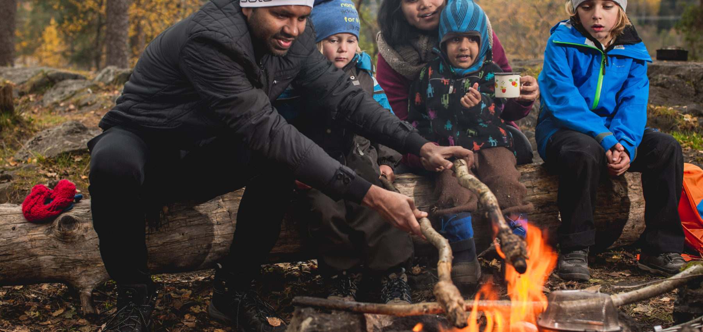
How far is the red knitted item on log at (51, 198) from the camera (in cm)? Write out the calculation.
Endpoints: (21, 206), (75, 195)
Actual size ≈ 34.7 cm
Size in the image = √((75 − 21)² + (206 − 195)²) = 55 px
Focal length ≈ 460 px
Distance from the camera = focal length × actual size ÷ size in the image = 460 × 34.7 ÷ 55 = 290.2 cm
